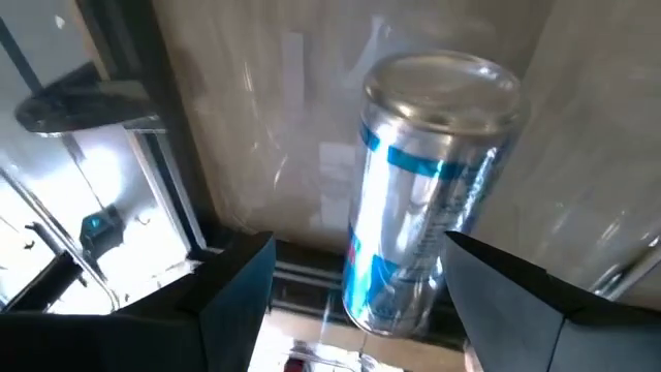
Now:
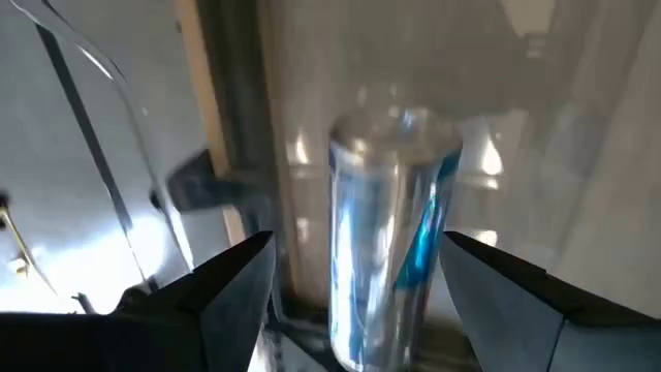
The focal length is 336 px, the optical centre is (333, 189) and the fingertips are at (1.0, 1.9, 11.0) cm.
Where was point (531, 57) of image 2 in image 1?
out of view
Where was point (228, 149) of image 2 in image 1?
[103, 57]
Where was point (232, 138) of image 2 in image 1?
[105, 43]
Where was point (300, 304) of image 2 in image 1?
[219, 229]
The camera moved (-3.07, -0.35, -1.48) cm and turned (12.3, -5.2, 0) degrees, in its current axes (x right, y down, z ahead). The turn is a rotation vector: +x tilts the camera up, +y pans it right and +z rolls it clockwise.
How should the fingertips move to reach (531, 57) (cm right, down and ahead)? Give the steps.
Same point in image 1: out of view, so can't triangulate
Depth by eye ≈ 13.2 cm
Right of the camera ≈ 7.9 cm
Down from the camera ≈ -5.3 cm
From the fingertips = (right, down, depth) - fingertips = (7.9, -5.3, 13.2) - (1.0, 1.9, 11.0) = (6.9, -7.2, 2.2) cm
Between the fingers? no
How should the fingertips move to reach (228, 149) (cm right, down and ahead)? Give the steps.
Same point in image 1: (103, 57)
Lens distortion: small
With the camera's turn undone = (103, 57) rotated by (-12.3, 5.2, 0) degrees = (156, 140)
Shift in x = 156 - 228 = -72 px
Pixels from centre = 156 - 333 = -177 px
Depth = (focal length · move right - pixels from centre · move ahead) / shift = (336 · (-3.07) - (-177) · (-1.48)) / (-72) = (-1031.52 - 261.96) / (-72) = -1293.48 / (-72) = 18.0 cm
Right of the camera = (x - centre x) · depth / focal length = (228 - 333) · 18.0 / 336 = -5.6 cm
Down from the camera = (y - centre y) · depth / focal length = (149 - 189) · 18.0 / 336 = -2.1 cm
From the fingertips = (right, down, depth) - fingertips = (-5.6, -2.1, 18.0) - (1.0, 1.9, 11.0) = (-6.6, -4.0, 7.0) cm
Between the fingers? no
